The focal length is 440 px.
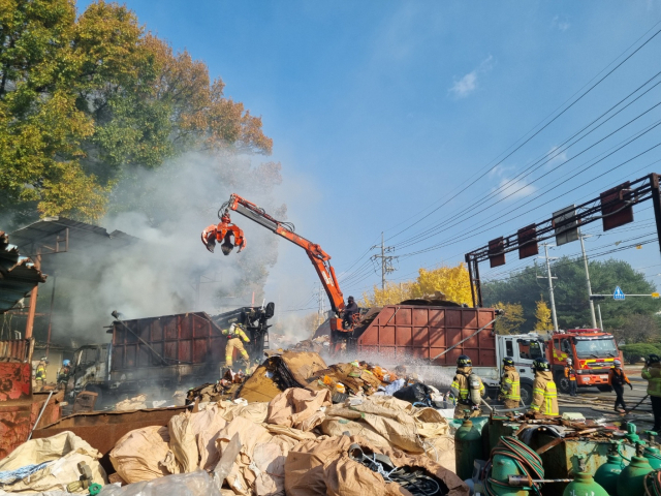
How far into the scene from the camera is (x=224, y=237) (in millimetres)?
11438

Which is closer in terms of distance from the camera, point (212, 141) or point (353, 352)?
point (353, 352)

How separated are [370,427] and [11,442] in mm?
3695

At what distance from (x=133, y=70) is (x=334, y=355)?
1373 centimetres

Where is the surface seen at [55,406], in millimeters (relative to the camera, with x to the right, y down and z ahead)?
(-3298, 1899, 5242)

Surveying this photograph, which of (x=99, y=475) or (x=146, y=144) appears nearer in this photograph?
(x=99, y=475)

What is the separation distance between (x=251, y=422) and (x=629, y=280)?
160ft

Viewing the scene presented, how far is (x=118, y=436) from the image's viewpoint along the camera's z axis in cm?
455

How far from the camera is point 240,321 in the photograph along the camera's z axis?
496 inches

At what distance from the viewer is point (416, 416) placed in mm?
5301

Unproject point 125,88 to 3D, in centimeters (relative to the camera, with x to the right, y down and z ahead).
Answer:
(-865, -674, 1847)

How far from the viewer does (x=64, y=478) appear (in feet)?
12.1

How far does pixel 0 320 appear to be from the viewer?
53.7ft

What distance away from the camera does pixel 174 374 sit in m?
12.0

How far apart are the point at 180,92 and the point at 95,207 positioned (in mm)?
13677

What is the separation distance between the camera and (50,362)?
17359 mm

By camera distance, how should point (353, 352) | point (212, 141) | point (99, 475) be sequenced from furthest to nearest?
point (212, 141)
point (353, 352)
point (99, 475)

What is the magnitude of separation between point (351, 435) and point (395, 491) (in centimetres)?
149

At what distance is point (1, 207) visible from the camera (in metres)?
13.6

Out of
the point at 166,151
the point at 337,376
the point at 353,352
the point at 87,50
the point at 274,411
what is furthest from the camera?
the point at 166,151

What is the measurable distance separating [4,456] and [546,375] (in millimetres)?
6412

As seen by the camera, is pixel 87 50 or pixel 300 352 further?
pixel 87 50

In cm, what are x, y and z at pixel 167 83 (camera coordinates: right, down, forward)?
(-976, -989, 2627)
